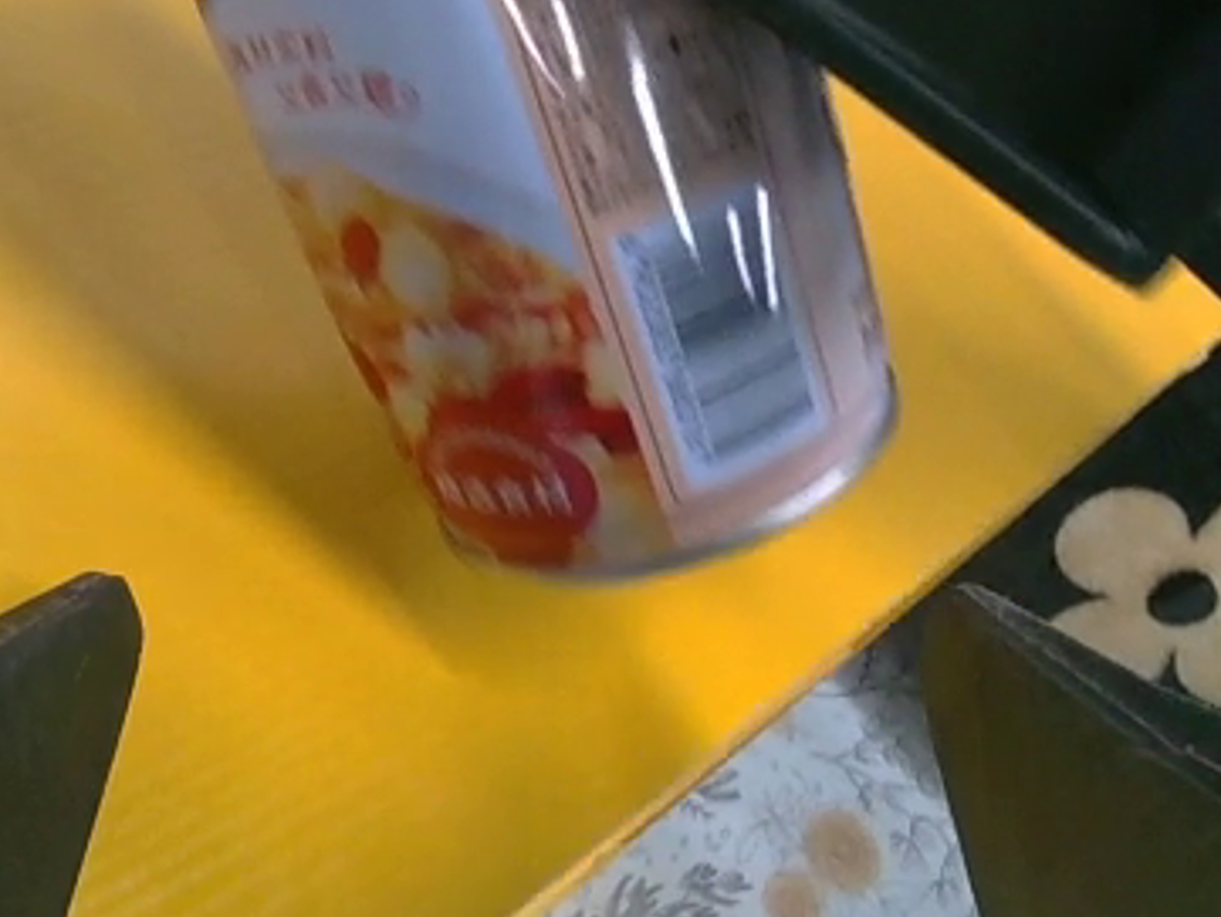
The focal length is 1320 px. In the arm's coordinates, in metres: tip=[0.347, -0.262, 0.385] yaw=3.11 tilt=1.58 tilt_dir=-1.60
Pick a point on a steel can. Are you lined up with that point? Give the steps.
Steel can: pixel (563, 177)
Spot straight below the gripper: (513, 614)
Offset right in the image ≈ -0.014 m (as if seen from straight overhead; perspective puts the point's pixel right of the landing spot)
Offset up in the image ≈ 0.019 m
Image right, in the arm's axes = (cos(yaw), sin(yaw)) = (cos(3.11), sin(3.11)) = (-1.000, 0.032)
Image up, in the arm's axes = (-sin(yaw), cos(yaw)) = (-0.032, -1.000)
Move = offset right * image right + offset up * image up = -0.014 * (-1.000, 0.032) + 0.019 * (-0.032, -1.000) = (0.013, -0.019) m
New position = tip + move = (0.347, -0.262) + (0.013, -0.019) = (0.360, -0.281) m
Length of the move = sqrt(0.013^2 + (-0.019)^2) = 0.023 m
Lined up (within 0.02 m)? 0.023 >= 0.02, so no
